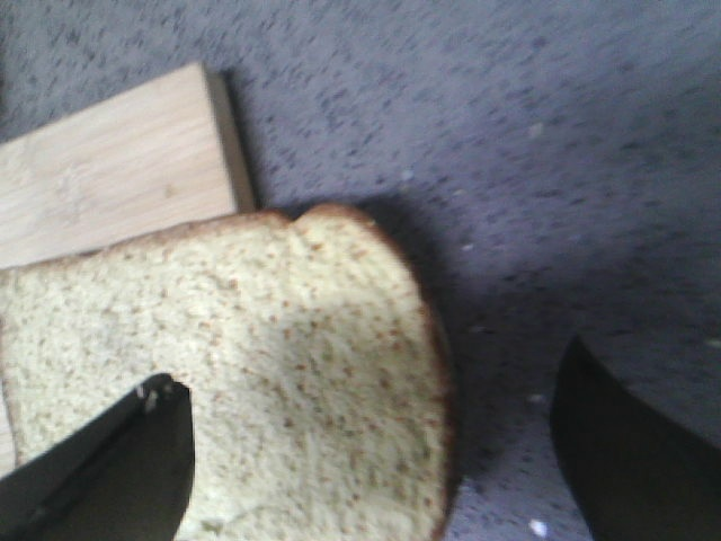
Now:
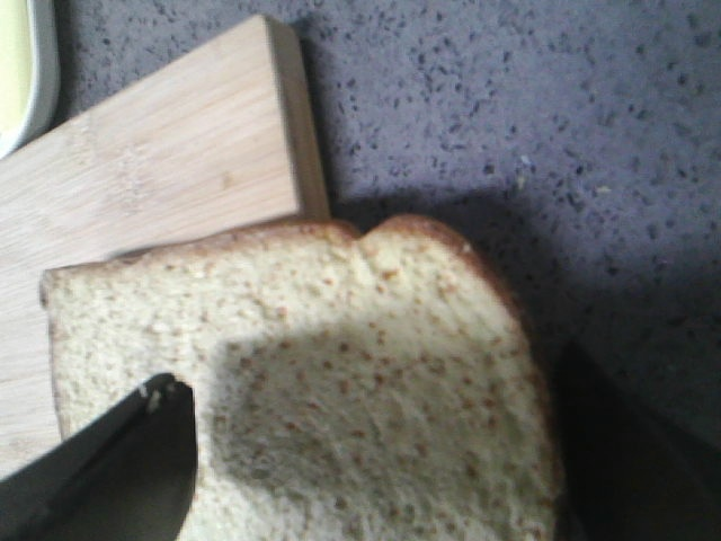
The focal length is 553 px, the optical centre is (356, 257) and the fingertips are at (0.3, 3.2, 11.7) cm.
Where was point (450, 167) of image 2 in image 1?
[351, 181]
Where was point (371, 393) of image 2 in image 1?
[308, 336]
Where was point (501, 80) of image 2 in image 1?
[384, 120]
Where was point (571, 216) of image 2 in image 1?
[438, 212]
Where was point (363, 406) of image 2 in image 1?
[302, 346]
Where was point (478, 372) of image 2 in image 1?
[384, 311]
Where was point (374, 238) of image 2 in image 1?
[305, 220]
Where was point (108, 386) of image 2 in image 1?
[64, 366]
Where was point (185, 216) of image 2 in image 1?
[129, 222]
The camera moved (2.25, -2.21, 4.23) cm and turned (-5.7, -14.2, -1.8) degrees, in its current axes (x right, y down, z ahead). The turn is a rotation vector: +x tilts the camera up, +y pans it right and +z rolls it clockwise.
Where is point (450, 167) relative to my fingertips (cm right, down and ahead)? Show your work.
Match in image 1: (351, 181)
Lens distortion: small
Without the rotation = (351, 181) rotated by (5.7, 14.2, 1.8) degrees = (495, 123)
Parallax in x = 495 - 450 = 45 px
Pixels from centre = 495 - 356 = 139 px
Depth = (focal length · move right - pixels from centre · move ahead) / parallax = (553 · 2.25 - 139 · 4.23) / 45 = (1244.25 - 587.97) / 45 = 656.28 / 45 = 14.6 cm
Right of the camera = (x - centre x) · depth / focal length = (450 - 356) · 14.6 / 553 = 2.5 cm
Down from the camera = (y - centre y) · depth / focal length = (167 - 257) · 14.6 / 553 = -2.4 cm
Offset = (right, down, depth) - fingertips = (2.5, -2.4, 14.6) - (0.3, 3.2, 11.7) = (2.2, -5.6, 2.9) cm
Between the fingers? no
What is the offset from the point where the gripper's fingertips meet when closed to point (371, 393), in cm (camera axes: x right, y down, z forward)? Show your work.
Match in image 1: (308, 336)
Lens distortion: small
Without the rotation = (308, 336) rotated by (5.7, 14.2, 1.8) degrees = (444, 281)
Parallax in y = 281 - 393 = -112 px
Pixels from centre = 281 - 257 = 24 px
Depth = (focal length · move down - pixels from centre · move ahead) / parallax = (553 · (-2.21) - 24 · 4.23) / (-112) = (-1222.13 - 101.52) / (-112) = -1323.65 / (-112) = 11.8 cm
Right of the camera = (x - centre x) · depth / focal length = (371 - 356) · 11.8 / 553 = 0.3 cm
Down from the camera = (y - centre y) · depth / focal length = (393 - 257) · 11.8 / 553 = 2.9 cm
Offset = (right, down, depth) - fingertips = (0.3, 2.9, 11.8) - (0.3, 3.2, 11.7) = (0.0, -0.3, 0.1) cm
Between the fingers? yes
